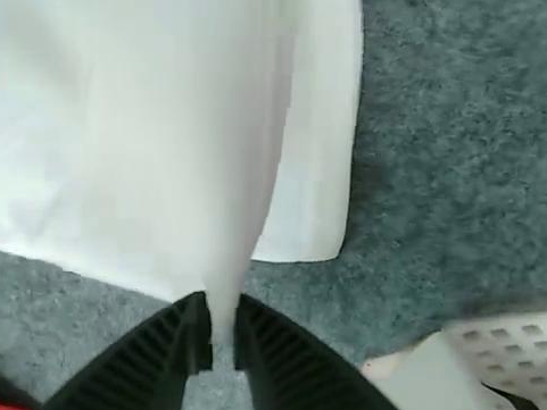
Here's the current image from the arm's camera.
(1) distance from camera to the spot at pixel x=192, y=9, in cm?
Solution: Its depth is about 16.7 centimetres.
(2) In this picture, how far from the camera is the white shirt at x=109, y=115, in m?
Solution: Close to 0.178 metres.
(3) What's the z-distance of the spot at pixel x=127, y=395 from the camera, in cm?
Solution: That's 9.0 centimetres.
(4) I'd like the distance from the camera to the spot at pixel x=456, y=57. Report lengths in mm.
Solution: The spot at pixel x=456, y=57 sits about 177 millimetres away.
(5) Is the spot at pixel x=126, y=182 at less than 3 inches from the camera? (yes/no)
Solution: no
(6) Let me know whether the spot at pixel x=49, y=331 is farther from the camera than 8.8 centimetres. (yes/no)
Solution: yes
